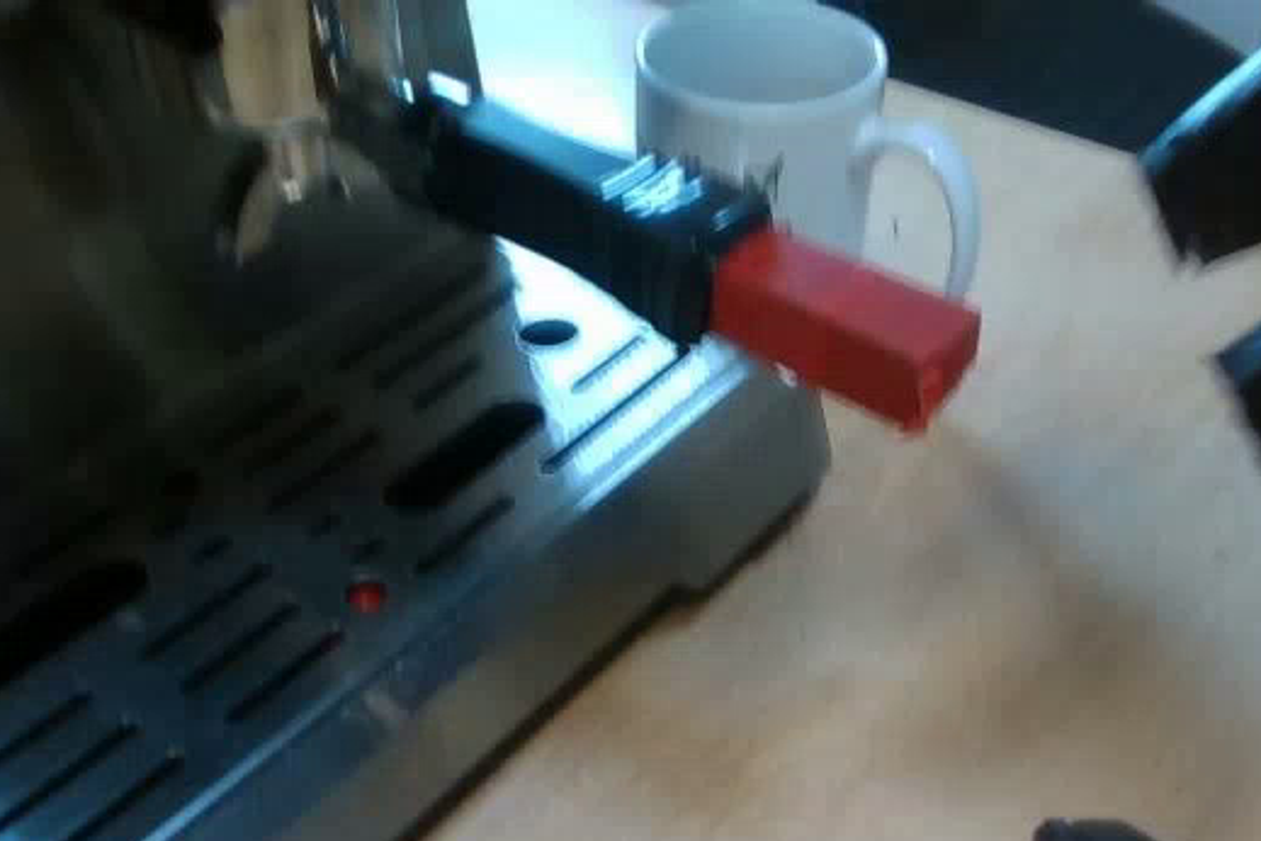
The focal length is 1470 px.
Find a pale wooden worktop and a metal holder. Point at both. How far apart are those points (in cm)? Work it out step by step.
Pale wooden worktop: pixel (963, 730), depth ≈ 40.1 cm
Metal holder: pixel (574, 190), depth ≈ 28.5 cm
Difference across the image ≈ 15.4 cm
Depth difference = 40.1 − 28.5 = 11.6 cm
Total distance = √(difference across the image² + depth difference²) = √(15.4² + 11.6²) = 19.3 cm
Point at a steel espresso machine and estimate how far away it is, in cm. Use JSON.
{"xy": [283, 633], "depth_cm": 35.1}
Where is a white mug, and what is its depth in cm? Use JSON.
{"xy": [781, 110], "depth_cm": 45.2}
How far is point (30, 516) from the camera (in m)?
0.380
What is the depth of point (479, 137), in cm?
30.1
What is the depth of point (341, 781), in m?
0.328
